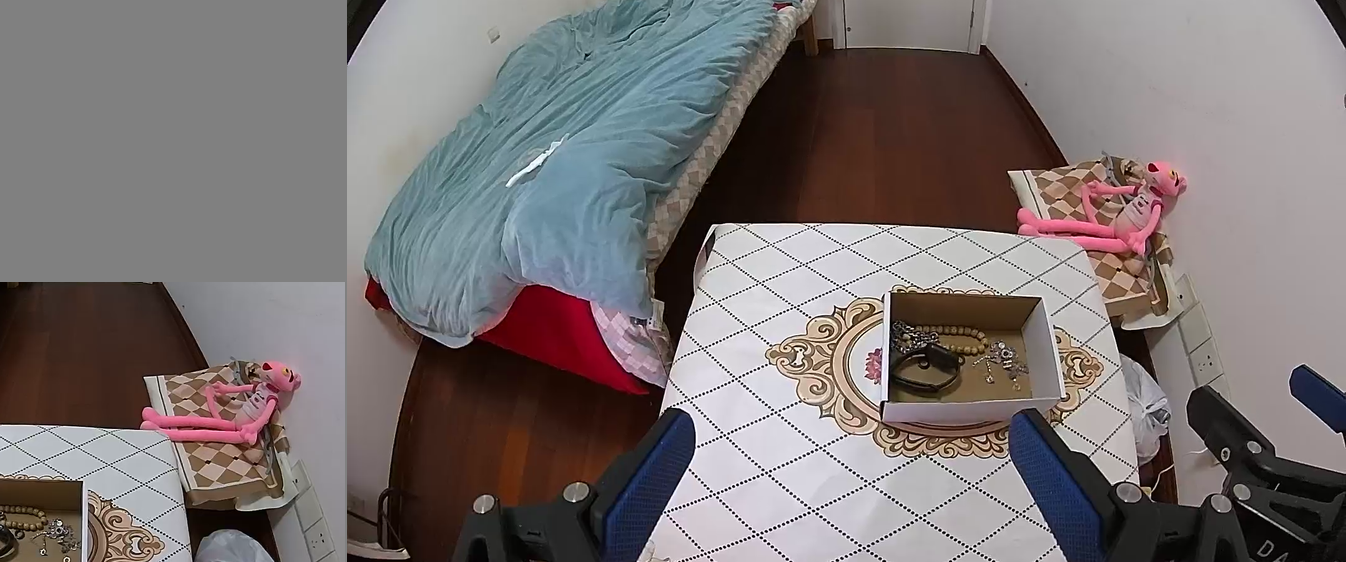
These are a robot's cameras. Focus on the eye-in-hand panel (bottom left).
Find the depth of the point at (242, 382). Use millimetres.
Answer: 1047mm.
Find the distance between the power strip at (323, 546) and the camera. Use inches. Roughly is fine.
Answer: 27in.
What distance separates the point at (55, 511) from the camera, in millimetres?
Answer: 406mm.
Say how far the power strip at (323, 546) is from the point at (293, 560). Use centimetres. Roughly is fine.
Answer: 14cm.
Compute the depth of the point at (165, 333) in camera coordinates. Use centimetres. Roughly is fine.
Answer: 183cm.
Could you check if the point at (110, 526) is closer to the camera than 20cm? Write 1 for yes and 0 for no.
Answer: 0
